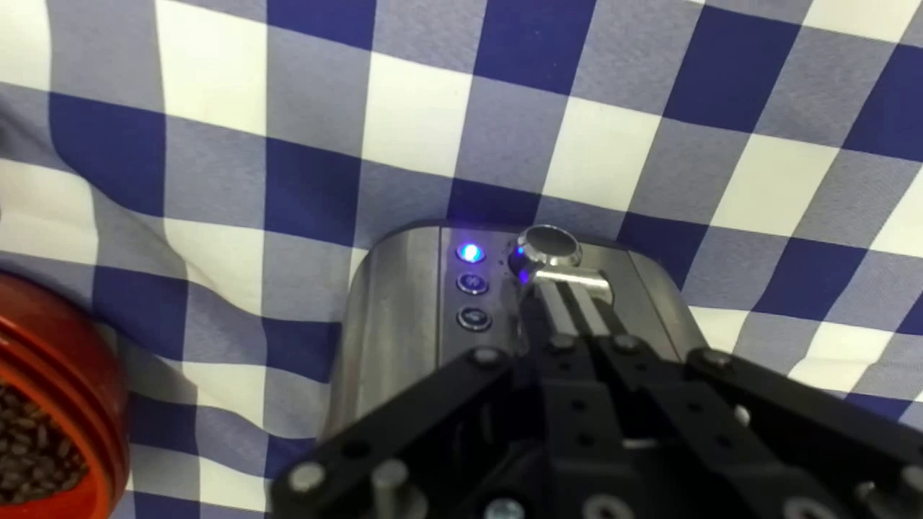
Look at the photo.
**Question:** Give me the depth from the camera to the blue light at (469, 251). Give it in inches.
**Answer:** approximately 8.2in

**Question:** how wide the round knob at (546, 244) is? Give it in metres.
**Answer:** approximately 0.023m

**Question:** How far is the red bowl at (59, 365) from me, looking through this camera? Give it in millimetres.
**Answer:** approximately 212mm

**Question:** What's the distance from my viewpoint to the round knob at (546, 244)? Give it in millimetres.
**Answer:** approximately 193mm

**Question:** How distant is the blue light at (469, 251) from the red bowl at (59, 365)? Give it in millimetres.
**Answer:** approximately 170mm

